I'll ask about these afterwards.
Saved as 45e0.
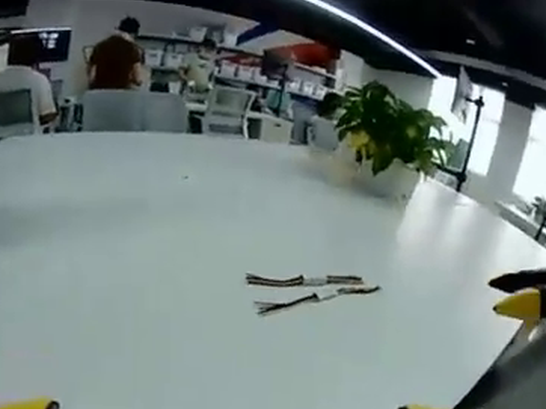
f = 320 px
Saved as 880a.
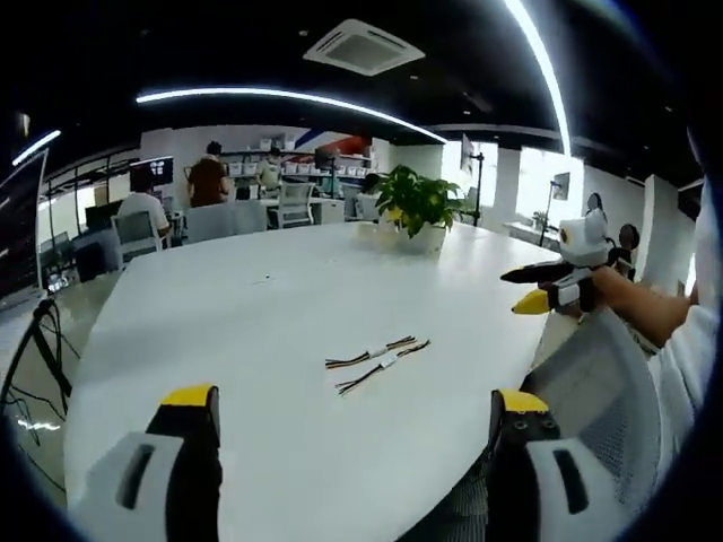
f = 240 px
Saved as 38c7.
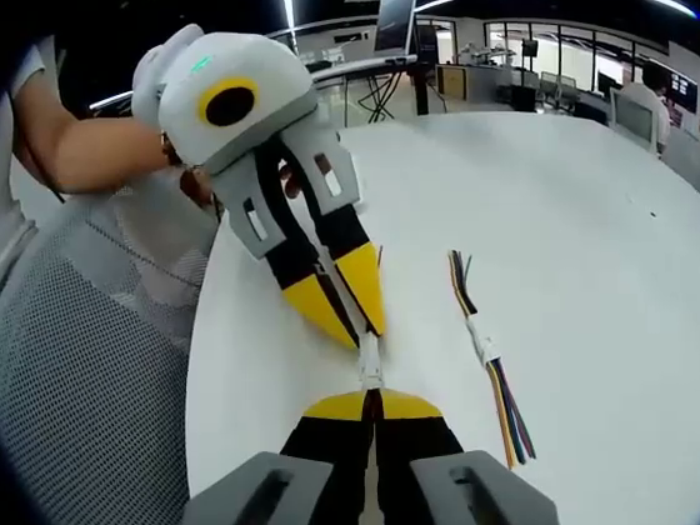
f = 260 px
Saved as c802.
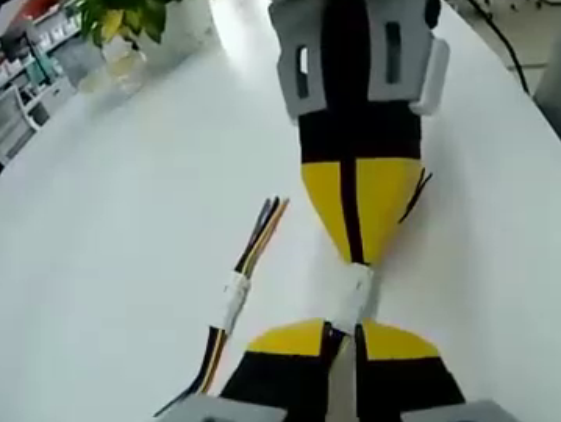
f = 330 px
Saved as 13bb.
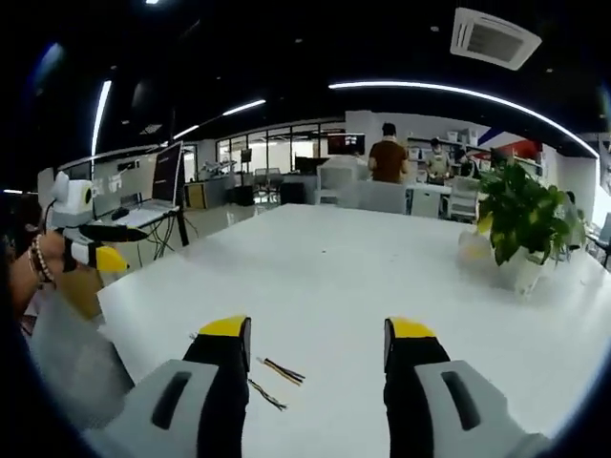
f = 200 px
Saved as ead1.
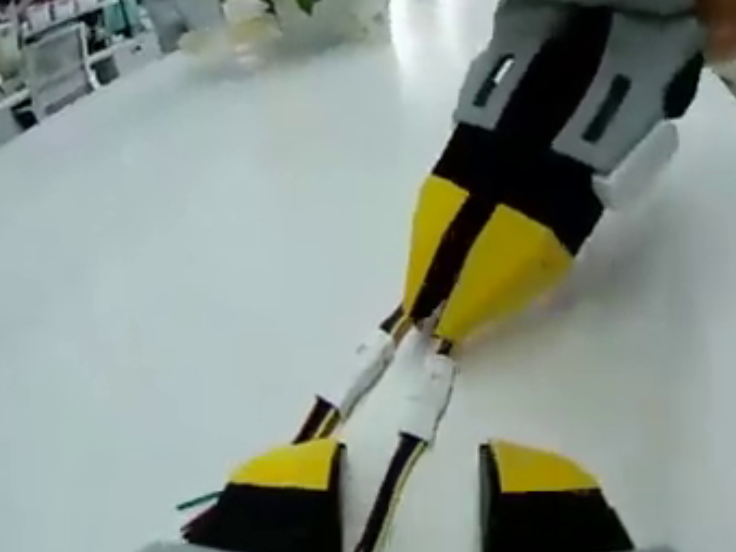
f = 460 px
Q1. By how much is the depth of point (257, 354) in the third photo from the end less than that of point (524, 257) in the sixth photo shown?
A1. 0.044 meters.

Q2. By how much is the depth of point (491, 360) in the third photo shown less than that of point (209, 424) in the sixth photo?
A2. 0.026 meters.

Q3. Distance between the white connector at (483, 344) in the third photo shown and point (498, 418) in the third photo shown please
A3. 0.046 meters.

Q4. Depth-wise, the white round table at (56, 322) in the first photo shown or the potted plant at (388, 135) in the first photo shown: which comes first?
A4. The white round table.

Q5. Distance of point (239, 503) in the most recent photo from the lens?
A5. 0.077 meters.

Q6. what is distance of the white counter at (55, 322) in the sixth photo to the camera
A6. 0.217 meters.

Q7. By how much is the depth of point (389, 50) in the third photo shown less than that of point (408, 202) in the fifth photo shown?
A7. 2.063 meters.

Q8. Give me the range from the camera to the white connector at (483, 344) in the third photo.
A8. 0.138 meters.

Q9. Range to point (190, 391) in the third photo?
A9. 0.156 meters.

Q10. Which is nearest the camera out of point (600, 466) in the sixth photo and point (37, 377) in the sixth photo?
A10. Point (600, 466) in the sixth photo.

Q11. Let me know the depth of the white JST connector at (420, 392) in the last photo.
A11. 0.152 meters.

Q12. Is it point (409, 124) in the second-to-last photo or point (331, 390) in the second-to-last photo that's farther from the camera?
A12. Point (409, 124) in the second-to-last photo.

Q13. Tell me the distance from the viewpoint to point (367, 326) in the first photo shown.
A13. 0.304 meters.

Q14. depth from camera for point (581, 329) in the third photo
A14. 0.129 meters.

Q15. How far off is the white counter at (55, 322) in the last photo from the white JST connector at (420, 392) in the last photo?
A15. 0.207 meters.

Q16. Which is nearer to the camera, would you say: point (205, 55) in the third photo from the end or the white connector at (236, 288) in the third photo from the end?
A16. The white connector at (236, 288) in the third photo from the end.

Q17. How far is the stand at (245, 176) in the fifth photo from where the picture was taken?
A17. 5.171 meters.

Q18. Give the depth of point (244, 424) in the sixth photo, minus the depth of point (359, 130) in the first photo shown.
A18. -0.702 meters.

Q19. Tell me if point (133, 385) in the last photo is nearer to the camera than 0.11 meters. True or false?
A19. False.

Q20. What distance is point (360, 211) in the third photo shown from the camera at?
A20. 0.274 meters.

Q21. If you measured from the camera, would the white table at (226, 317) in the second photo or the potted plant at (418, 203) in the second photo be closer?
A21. The white table.

